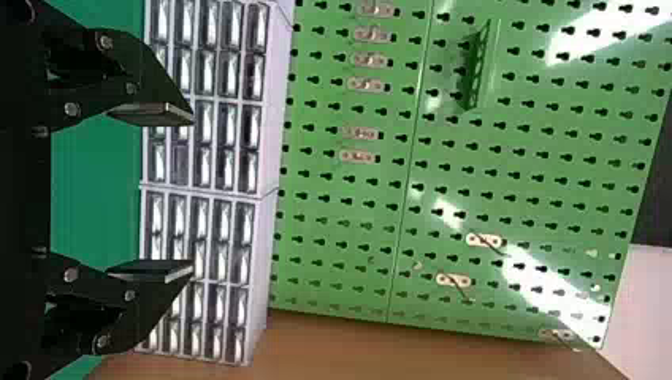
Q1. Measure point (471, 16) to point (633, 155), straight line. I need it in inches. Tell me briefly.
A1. Close to 17.5 in.

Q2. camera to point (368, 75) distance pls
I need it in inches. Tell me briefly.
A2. I'd say 28.0 in.

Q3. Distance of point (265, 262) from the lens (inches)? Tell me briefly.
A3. 28.2 in.

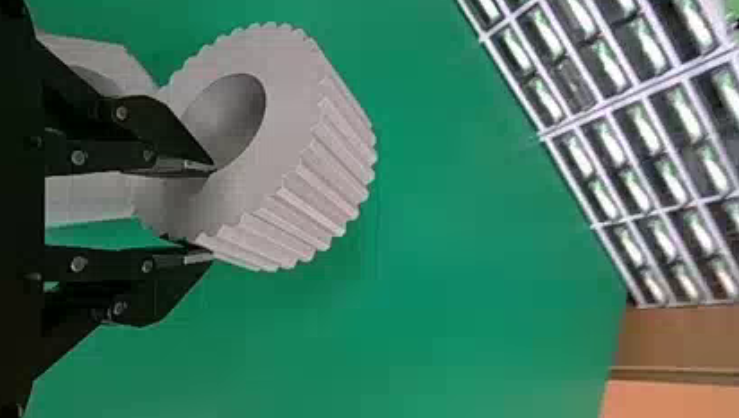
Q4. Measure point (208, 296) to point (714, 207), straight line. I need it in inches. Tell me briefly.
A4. Close to 23.2 in.

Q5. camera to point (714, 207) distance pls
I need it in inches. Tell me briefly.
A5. I'd say 19.0 in.

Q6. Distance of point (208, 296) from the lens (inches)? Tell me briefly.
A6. 9.6 in.

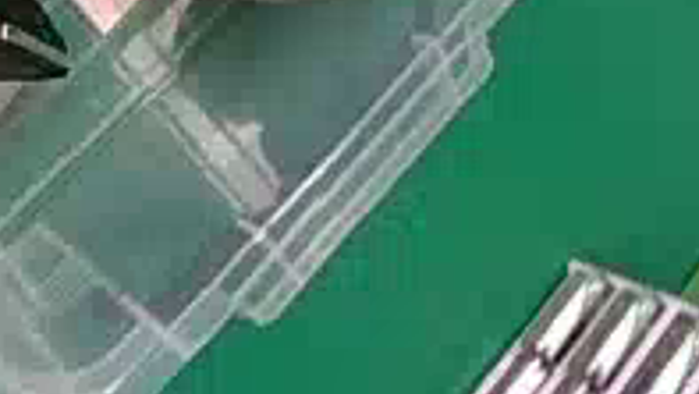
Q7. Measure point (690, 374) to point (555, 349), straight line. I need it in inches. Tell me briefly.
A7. Close to 3.7 in.

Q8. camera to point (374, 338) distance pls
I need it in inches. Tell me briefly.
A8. I'd say 19.0 in.

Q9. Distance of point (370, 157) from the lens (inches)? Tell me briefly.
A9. 10.7 in.

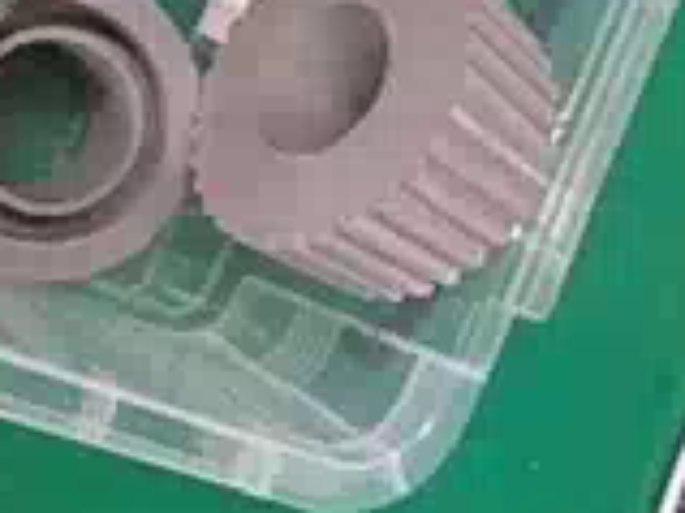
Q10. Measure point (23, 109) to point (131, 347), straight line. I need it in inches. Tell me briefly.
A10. Close to 4.0 in.

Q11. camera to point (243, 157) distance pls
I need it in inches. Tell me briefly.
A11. I'd say 10.9 in.

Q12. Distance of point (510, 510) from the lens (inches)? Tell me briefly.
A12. 19.4 in.

